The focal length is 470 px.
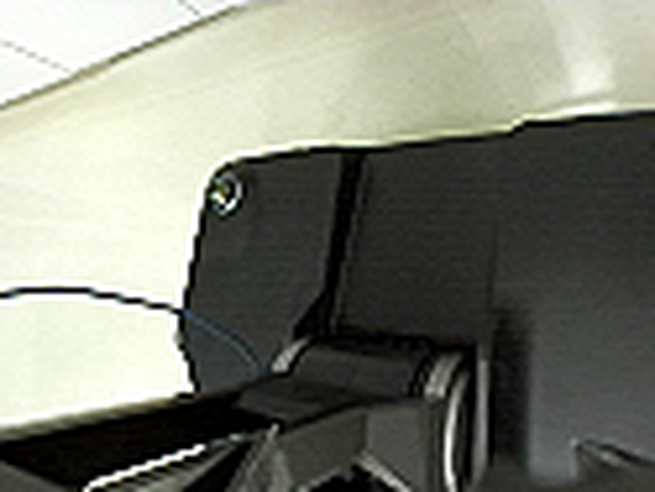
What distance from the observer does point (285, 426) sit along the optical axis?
266 mm

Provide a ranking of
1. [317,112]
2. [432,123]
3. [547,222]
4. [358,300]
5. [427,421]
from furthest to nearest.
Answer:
[317,112]
[432,123]
[358,300]
[547,222]
[427,421]

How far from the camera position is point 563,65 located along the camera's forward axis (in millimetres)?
706

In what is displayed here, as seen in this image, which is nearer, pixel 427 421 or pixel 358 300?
pixel 427 421

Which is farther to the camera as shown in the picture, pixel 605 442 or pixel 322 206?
pixel 322 206

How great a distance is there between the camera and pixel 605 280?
0.392 m

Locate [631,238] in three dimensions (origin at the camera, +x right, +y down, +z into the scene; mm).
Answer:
(263, -7, 389)

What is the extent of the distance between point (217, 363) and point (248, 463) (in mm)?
479

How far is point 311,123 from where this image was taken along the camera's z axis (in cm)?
93.9

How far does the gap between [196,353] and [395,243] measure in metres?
0.300

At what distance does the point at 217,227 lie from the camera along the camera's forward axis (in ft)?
2.178

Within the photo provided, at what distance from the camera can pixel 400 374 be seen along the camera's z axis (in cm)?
38.5

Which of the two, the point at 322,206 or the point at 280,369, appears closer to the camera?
the point at 280,369

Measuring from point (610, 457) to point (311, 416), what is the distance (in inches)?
7.55

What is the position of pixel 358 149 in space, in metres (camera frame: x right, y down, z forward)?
(0.042, -0.126, 0.610)

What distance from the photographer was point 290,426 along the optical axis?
0.876ft

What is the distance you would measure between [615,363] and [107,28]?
1165 millimetres

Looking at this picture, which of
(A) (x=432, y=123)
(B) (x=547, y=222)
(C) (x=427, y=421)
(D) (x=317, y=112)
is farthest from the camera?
(D) (x=317, y=112)

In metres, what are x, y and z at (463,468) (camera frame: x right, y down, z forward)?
(0.112, 0.183, 0.380)

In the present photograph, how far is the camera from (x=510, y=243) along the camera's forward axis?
1.423 ft

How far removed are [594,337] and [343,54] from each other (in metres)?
0.726

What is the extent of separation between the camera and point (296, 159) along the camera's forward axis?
62.0cm

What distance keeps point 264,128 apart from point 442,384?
2.503 ft
